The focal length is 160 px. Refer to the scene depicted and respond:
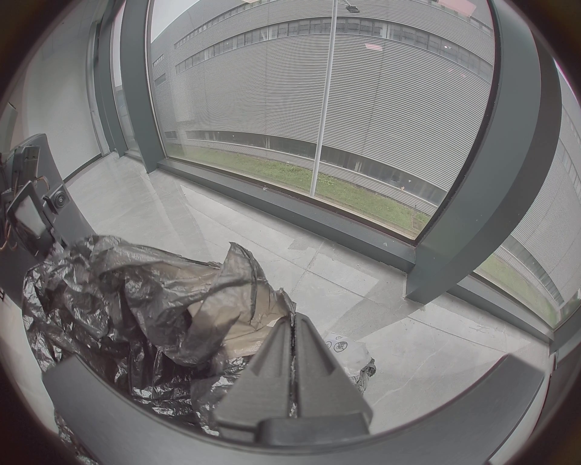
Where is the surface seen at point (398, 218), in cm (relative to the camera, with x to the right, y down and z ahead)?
(28.8, -4.2, 37.2)

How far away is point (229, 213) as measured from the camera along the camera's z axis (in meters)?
0.51

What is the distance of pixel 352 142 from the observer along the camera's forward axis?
0.32 metres

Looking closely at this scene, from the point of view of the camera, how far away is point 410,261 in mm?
340

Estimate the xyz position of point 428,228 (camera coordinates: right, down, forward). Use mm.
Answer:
(356, -15, 325)

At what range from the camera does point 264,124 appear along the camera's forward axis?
0.40 m

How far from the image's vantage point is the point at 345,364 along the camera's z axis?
186 mm

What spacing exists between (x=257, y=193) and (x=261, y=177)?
0.07 metres

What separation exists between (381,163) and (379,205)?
0.366ft

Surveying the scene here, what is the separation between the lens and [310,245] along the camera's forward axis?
42.7 cm

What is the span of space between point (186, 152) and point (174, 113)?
0.705ft

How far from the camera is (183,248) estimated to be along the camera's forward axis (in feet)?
1.28

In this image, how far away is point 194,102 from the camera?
0.44 m

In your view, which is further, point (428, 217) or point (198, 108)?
point (198, 108)

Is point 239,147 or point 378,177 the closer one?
point 378,177

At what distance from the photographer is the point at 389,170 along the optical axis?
0.31 metres

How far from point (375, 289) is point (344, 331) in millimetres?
130

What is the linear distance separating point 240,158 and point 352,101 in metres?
0.41

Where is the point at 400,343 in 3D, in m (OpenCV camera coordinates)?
(0.235, 0.234, 0.251)

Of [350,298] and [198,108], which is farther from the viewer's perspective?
[198,108]

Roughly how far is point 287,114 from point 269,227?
31.8cm
